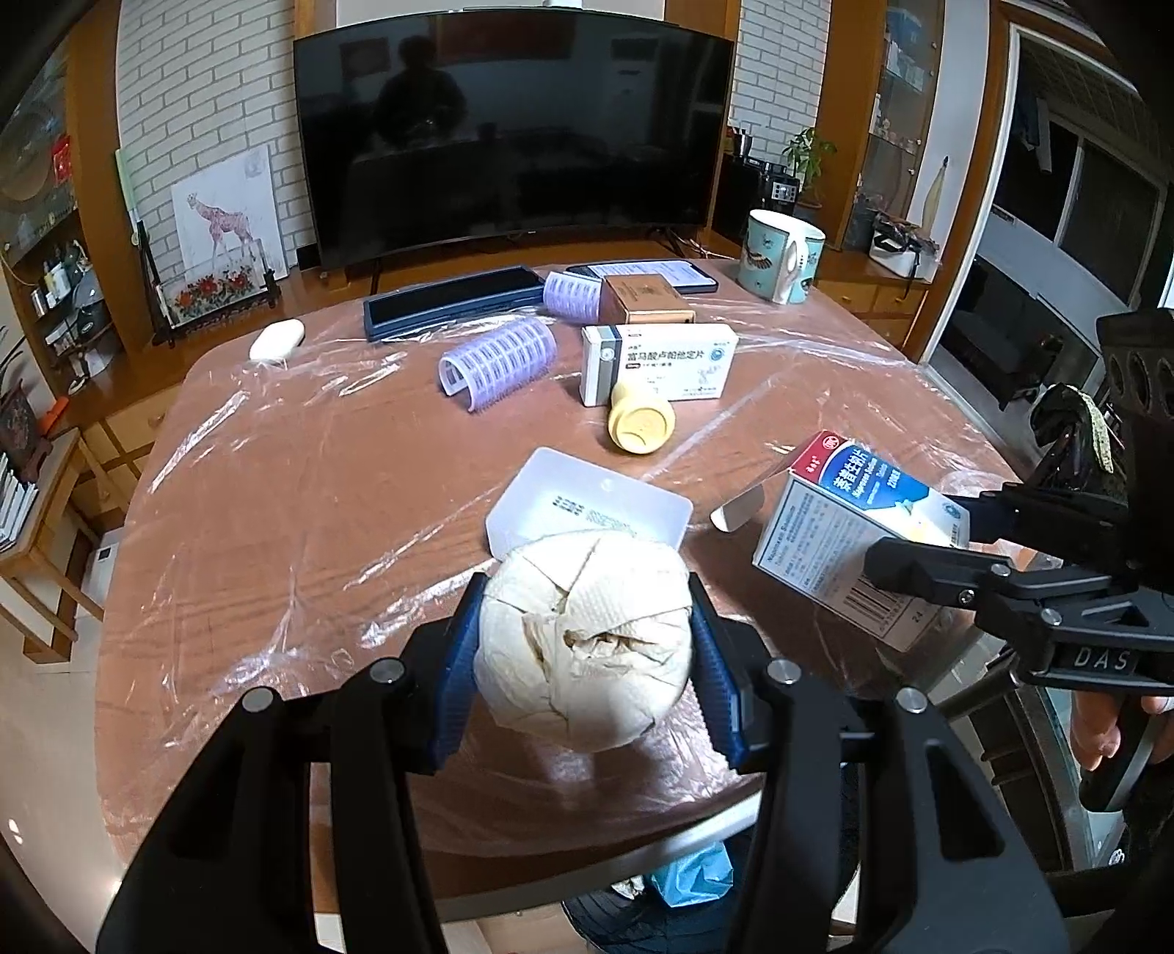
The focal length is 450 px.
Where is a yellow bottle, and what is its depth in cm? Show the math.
Pixel: (640, 427)
Edges: (634, 454), (648, 387)
Span in pixels = sqrt((648 - 634)^2 + (454 - 387)^2) = 68 px
Physical span: about 3.8 cm
Distance from the camera = focal length * physical span / span in pixels = 450 * 3.8 / 68 = 25.1 cm
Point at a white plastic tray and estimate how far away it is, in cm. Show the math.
Pixel: (587, 506)
Edges: (494, 505), (677, 494)
Span in pixels = sqrt((677 - 494)^2 + (505 - 494)^2) = 183 px
Physical span: about 8.2 cm
Distance from the camera = focal length * physical span / span in pixels = 450 * 8.2 / 183 = 20.2 cm
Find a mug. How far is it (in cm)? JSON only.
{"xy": [781, 257], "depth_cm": 37.5}
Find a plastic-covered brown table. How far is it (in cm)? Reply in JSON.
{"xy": [293, 514], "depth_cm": 21.1}
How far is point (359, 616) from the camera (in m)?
0.18
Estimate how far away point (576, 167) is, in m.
1.08
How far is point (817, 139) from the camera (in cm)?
138.1
